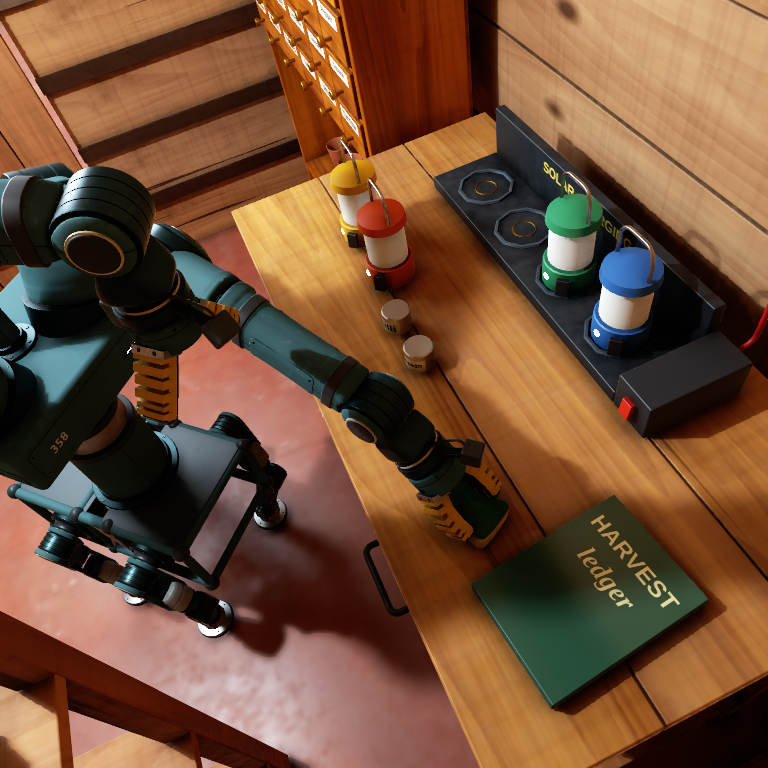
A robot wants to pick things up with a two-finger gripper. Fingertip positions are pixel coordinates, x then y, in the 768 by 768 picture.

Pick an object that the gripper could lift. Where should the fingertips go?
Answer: [[399, 362], [441, 355]]

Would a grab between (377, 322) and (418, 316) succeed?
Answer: Yes

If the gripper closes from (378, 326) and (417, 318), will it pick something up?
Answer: Yes

